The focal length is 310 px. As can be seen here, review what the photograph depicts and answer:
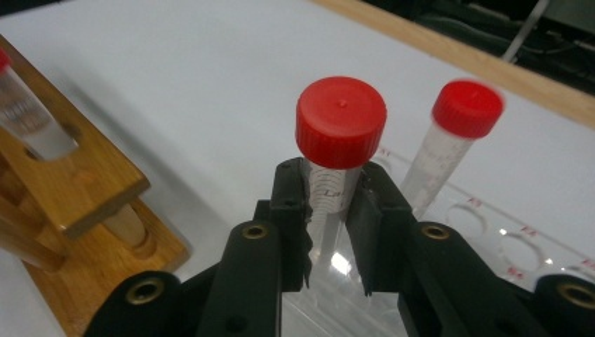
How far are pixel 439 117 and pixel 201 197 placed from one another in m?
0.17

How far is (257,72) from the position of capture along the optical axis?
31.6 centimetres

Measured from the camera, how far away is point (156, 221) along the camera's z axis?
0.19 meters

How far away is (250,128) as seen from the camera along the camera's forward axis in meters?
0.27

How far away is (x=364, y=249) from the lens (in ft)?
0.27

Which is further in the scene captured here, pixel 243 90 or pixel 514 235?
pixel 243 90

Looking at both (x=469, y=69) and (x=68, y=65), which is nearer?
(x=68, y=65)

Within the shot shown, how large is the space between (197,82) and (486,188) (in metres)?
0.28

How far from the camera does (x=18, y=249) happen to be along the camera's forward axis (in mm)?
147

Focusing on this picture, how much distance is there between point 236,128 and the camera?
265 mm

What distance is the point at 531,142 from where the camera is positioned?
27.2 centimetres

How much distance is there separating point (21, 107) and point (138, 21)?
1.017 ft

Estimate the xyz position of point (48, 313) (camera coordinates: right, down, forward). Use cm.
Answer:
(-13.9, 8.1, 16.9)

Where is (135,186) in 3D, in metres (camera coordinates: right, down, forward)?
(-0.067, 0.007, 0.126)

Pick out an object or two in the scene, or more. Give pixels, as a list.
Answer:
- clear rack (491,225)

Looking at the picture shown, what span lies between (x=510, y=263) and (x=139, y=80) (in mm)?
325

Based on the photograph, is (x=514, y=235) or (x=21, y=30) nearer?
(x=514, y=235)

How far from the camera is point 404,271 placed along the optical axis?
7.7 centimetres
